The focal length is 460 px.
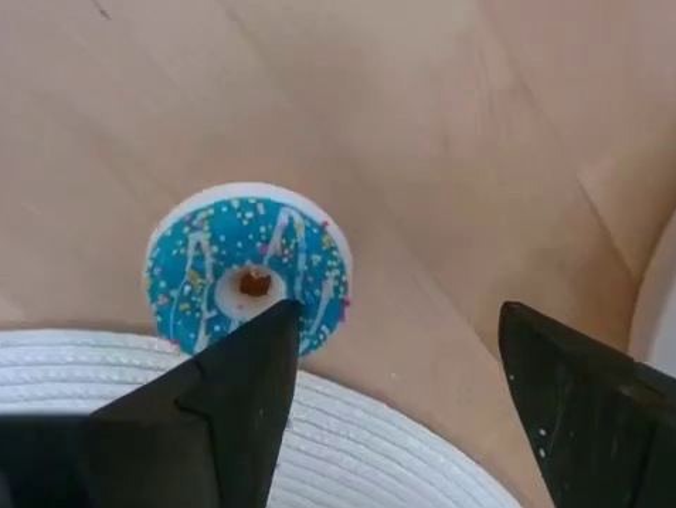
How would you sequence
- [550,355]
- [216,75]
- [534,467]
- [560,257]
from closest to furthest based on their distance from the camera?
[550,355]
[216,75]
[560,257]
[534,467]

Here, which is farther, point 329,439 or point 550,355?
point 329,439

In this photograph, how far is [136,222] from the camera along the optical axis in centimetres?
11.7

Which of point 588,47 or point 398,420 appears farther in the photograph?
point 398,420

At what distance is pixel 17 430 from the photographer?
3.5cm

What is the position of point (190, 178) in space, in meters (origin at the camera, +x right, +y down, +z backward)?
(-0.036, -0.019, -0.114)

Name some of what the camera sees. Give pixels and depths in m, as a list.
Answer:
- light blue donut (250,280): 0.116 m

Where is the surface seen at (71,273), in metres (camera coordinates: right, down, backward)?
(-0.069, 0.005, -0.121)

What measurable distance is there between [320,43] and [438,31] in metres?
0.028

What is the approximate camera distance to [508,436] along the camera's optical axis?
5.96 inches

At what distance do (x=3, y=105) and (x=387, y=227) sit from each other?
0.094 meters

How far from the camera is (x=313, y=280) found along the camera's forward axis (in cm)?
11.4

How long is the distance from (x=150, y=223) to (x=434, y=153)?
7.4 centimetres

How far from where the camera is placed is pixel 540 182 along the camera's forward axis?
0.120m

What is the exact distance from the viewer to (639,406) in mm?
59

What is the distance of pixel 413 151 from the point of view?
0.115 meters

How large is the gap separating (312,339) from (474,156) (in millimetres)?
63

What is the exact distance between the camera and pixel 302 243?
11.1 centimetres
